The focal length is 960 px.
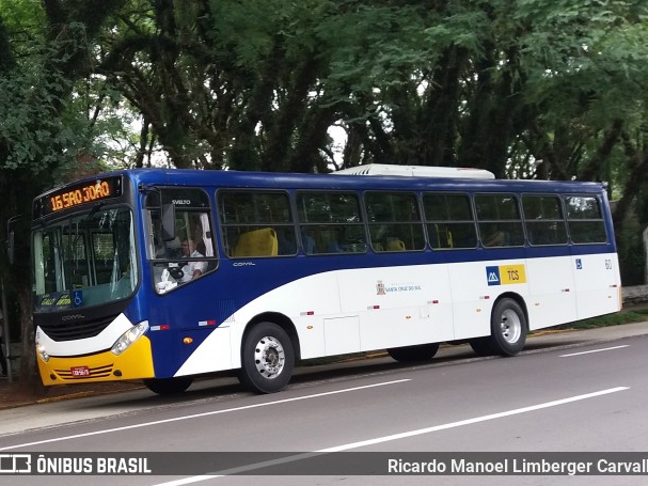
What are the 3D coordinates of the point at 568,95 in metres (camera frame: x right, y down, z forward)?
(4.42, -2.67, 17.42)

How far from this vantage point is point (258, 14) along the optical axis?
59.6ft

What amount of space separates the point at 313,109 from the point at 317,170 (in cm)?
808

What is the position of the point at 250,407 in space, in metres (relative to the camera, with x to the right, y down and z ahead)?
(-0.98, 2.18, 12.79)

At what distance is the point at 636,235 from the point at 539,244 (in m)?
18.6

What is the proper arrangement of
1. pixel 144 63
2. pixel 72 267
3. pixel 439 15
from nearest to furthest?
1. pixel 72 267
2. pixel 439 15
3. pixel 144 63

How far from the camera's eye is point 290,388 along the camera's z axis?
15.3 metres

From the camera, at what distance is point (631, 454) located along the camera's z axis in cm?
821

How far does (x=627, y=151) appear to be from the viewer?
29793mm

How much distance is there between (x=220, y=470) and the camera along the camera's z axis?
27.3 feet

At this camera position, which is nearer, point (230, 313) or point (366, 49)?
point (230, 313)

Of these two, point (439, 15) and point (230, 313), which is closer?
point (230, 313)

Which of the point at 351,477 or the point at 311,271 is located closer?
the point at 351,477

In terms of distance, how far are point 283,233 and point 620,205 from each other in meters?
17.6

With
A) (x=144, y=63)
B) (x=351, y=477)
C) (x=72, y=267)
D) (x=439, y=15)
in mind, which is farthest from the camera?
(x=144, y=63)

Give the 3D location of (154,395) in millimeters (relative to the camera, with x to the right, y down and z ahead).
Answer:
(-2854, 2567, 16240)

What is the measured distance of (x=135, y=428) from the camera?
1148 centimetres

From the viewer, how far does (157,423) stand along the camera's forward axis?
1181cm

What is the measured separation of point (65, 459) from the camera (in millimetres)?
9464

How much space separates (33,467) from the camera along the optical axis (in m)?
9.22

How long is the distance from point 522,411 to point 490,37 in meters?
8.22

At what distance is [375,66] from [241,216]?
3.60 m

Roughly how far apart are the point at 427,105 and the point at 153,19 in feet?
23.5
